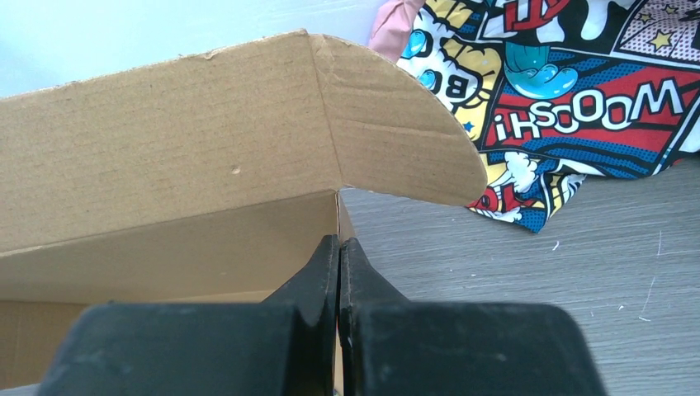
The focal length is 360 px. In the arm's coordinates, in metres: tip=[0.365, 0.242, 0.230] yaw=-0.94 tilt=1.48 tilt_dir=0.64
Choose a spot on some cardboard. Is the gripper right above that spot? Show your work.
Cardboard: pixel (181, 161)
Where the gripper would land: (385, 354)
Error right in the picture ≈ -0.046 m
Error up in the picture ≈ 0.013 m
Picture right, in the arm's axes = (cos(yaw), sin(yaw)) = (cos(-0.94), sin(-0.94)) = (0.590, -0.808)
Picture up, in the arm's axes = (-sin(yaw), cos(yaw)) = (0.808, 0.590)
Move = error right * picture right + error up * picture up = -0.046 * (0.590, -0.808) + 0.013 * (0.808, 0.590) = (-0.017, 0.045) m
New position = tip + move = (0.365, 0.242) + (-0.017, 0.045) = (0.348, 0.287) m
Length of the move = sqrt((-0.017)^2 + 0.045^2) = 0.048 m
Lined up (within 0.02 m)? 0.048 >= 0.02, so no
